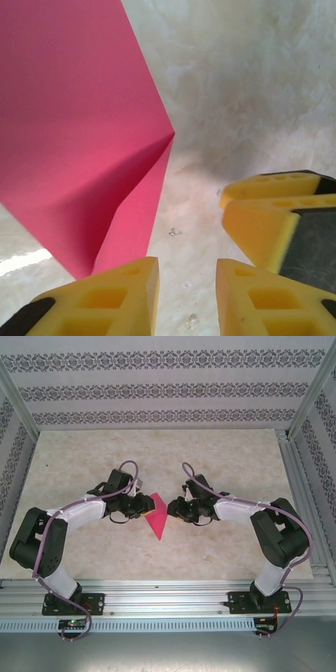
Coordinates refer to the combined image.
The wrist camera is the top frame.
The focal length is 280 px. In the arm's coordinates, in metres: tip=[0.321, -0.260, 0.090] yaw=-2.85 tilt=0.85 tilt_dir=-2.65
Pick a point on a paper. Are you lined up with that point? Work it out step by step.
Paper: at (58, 126)
Where the gripper would land if lowered straight down: (80, 207)
Gap right in the image ≈ -0.005 m
Gap up in the image ≈ 0.042 m
Image right, in the arm's axes = (cos(yaw), sin(yaw)) = (cos(-2.85), sin(-2.85)) = (-0.958, -0.287)
Image up, in the arm's axes = (-sin(yaw), cos(yaw)) = (0.287, -0.958)
Move = gap right × image right + gap up × image up = -0.005 × (-0.958, -0.287) + 0.042 × (0.287, -0.958) = (0.017, -0.039) m
Goal = tip + move = (0.321, -0.260) + (0.017, -0.039) = (0.338, -0.299) m
Length of the move = √(0.017² + (-0.039)²) = 0.043 m
Lined up (within 0.02 m)? 0.043 ≥ 0.02, so no
